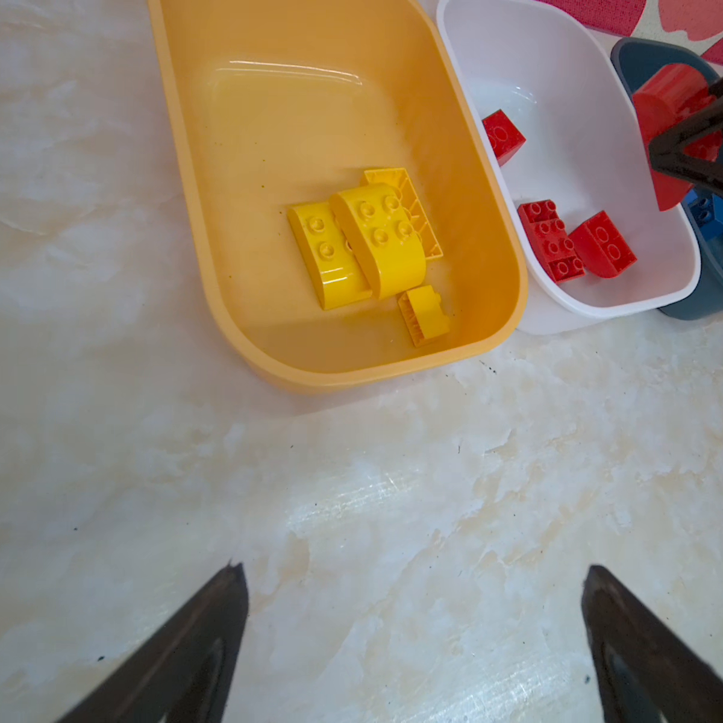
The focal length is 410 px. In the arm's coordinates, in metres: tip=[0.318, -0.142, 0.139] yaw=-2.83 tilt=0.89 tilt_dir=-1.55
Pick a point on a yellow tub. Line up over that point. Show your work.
Yellow tub: pixel (311, 91)
Where the gripper would land: (325, 553)
Offset right in the picture ≈ -0.031 m
Offset up in the picture ≈ 0.282 m
Picture right, in the arm's axes = (cos(yaw), sin(yaw)) = (cos(-2.83), sin(-2.83)) = (-0.952, -0.307)
Picture up, in the arm's axes = (-sin(yaw), cos(yaw)) = (0.307, -0.952)
Move = offset right × picture right + offset up × picture up = -0.031 × (-0.952, -0.307) + 0.282 × (0.307, -0.952) = (0.116, -0.259) m
Target = tip + move = (0.318, -0.142) + (0.116, -0.259) = (0.434, -0.401) m
Distance to move = √(0.116² + (-0.259)²) = 0.284 m
Lined up before the move (within 0.02 m)? 0.284 ≥ 0.02, so no
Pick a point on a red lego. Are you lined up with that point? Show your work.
Red lego: pixel (552, 247)
Where the gripper would land: (325, 553)
Offset right in the picture ≈ 0.151 m
Offset up in the picture ≈ 0.192 m
Picture right, in the arm's axes = (cos(yaw), sin(yaw)) = (cos(-2.83), sin(-2.83)) = (-0.952, -0.307)
Picture up, in the arm's axes = (-sin(yaw), cos(yaw)) = (0.307, -0.952)
Move = offset right × picture right + offset up × picture up = 0.151 × (-0.952, -0.307) + 0.192 × (0.307, -0.952) = (-0.085, -0.229) m
Target = tip + move = (0.318, -0.142) + (-0.085, -0.229) = (0.233, -0.371) m
Distance to move = √((-0.085)² + (-0.229)²) = 0.244 m
Lined up (within 0.02 m)? 0.244 ≥ 0.02, so no
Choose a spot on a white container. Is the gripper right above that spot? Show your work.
White container: pixel (532, 66)
Where the gripper would land: (325, 553)
Offset right in the picture ≈ 0.150 m
Offset up in the picture ≈ 0.362 m
Picture right, in the arm's axes = (cos(yaw), sin(yaw)) = (cos(-2.83), sin(-2.83)) = (-0.952, -0.307)
Picture up, in the arm's axes = (-sin(yaw), cos(yaw)) = (0.307, -0.952)
Move = offset right × picture right + offset up × picture up = 0.150 × (-0.952, -0.307) + 0.362 × (0.307, -0.952) = (-0.032, -0.391) m
Target = tip + move = (0.318, -0.142) + (-0.032, -0.391) = (0.286, -0.533) m
Distance to move = √((-0.032)² + (-0.391)²) = 0.392 m
Lined up (within 0.02 m)? 0.392 ≥ 0.02, so no
